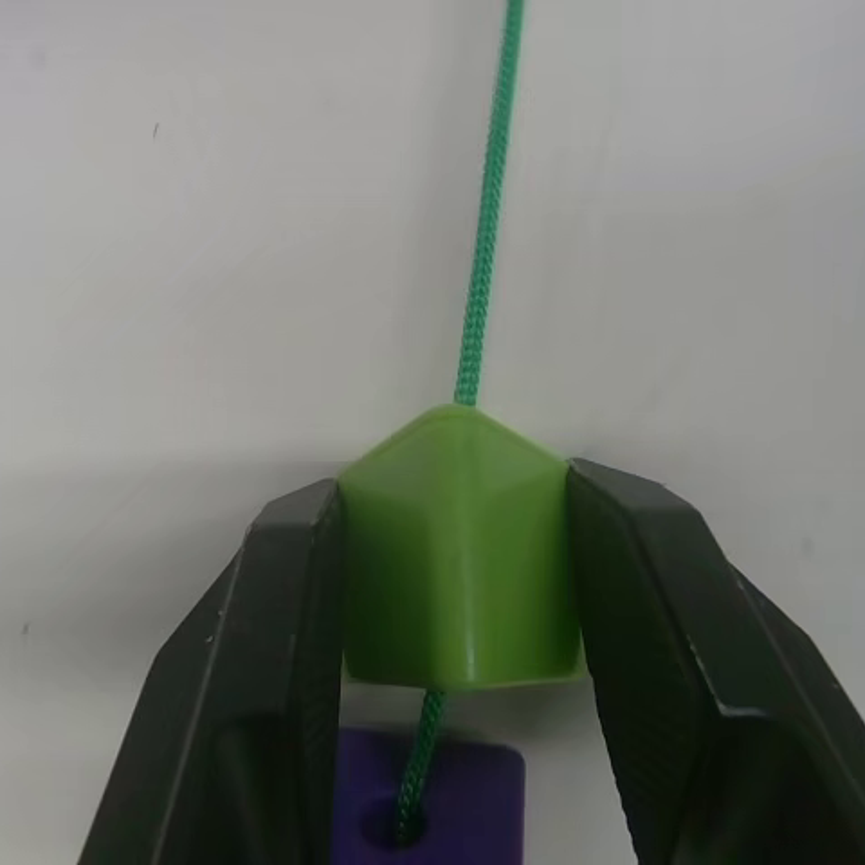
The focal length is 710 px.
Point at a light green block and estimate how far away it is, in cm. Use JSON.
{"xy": [455, 550], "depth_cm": 8.2}
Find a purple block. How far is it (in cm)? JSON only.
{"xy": [437, 802], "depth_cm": 8.9}
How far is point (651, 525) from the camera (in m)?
0.072
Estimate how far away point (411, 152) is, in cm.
11.0
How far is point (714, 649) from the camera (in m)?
0.061
